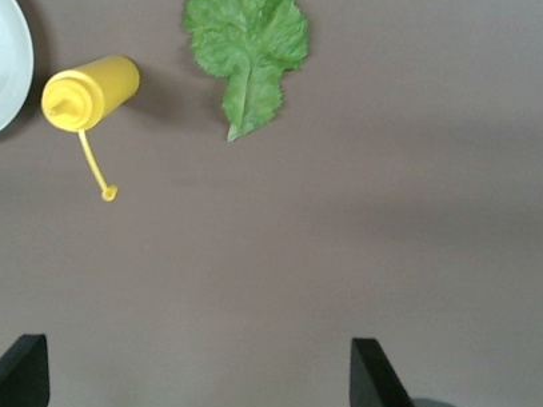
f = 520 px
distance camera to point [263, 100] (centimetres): 52
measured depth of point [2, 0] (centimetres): 48
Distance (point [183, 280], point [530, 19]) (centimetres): 46
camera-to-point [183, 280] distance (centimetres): 61
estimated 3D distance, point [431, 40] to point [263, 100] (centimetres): 17
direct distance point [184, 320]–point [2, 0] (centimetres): 41
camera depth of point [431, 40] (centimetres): 50
